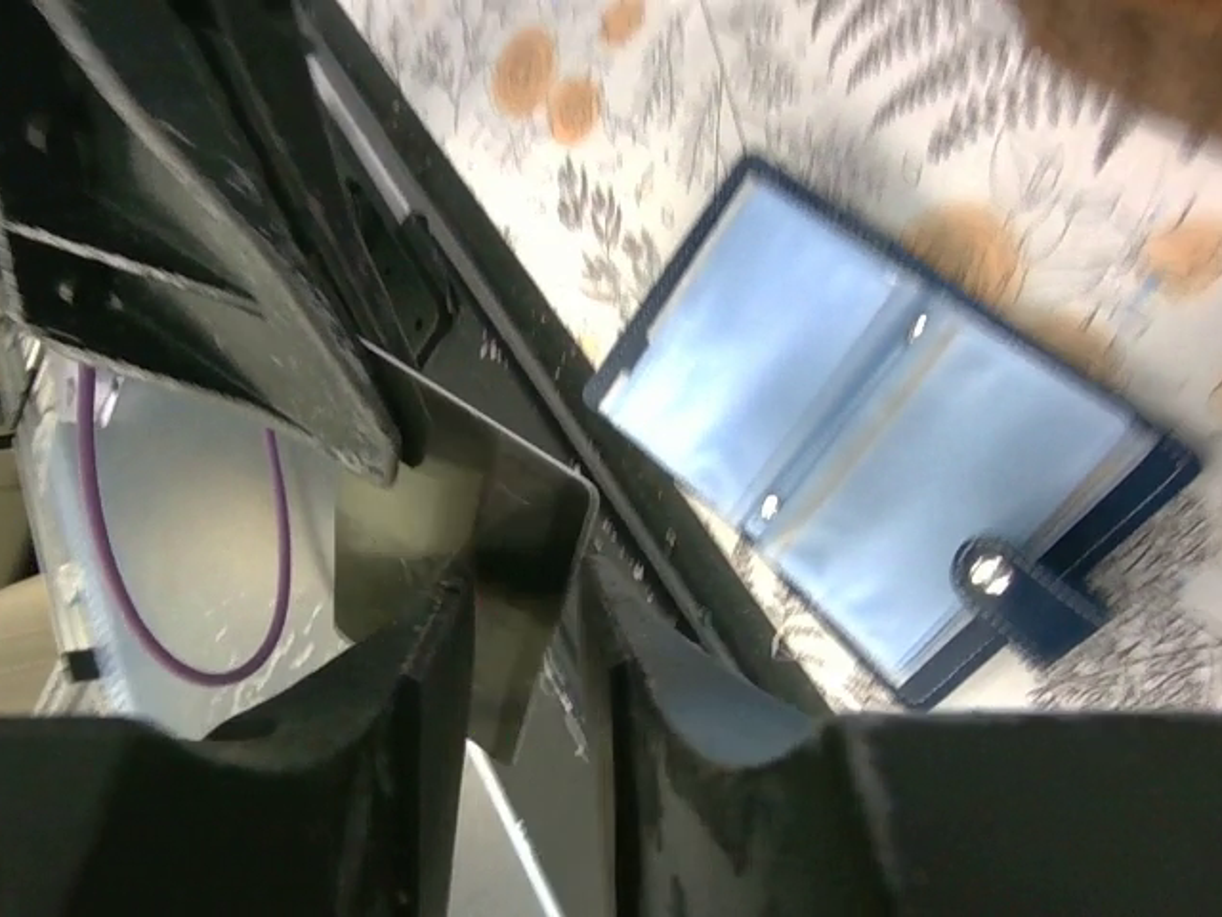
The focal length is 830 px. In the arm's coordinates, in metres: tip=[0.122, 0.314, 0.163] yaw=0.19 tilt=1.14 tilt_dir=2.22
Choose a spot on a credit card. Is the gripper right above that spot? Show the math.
Credit card: at (524, 526)
Going straight down, the gripper lands at: (524, 569)
Gap right in the picture ≈ 0.009 m
Gap up in the picture ≈ 0.008 m
Picture right, in the arm's axes = (cos(yaw), sin(yaw)) = (cos(0.19), sin(0.19)) = (0.982, 0.189)
Picture up, in the arm's axes = (-sin(yaw), cos(yaw)) = (-0.189, 0.982)
Move = gap right × picture right + gap up × picture up = 0.009 × (0.982, 0.189) + 0.008 × (-0.189, 0.982) = (0.007, 0.010) m
Goal = tip + move = (0.122, 0.314) + (0.007, 0.010) = (0.129, 0.324) m
Length of the move = √(0.007² + 0.010²) = 0.012 m
Lined up (within 0.02 m)? 0.012 < 0.02, so yes
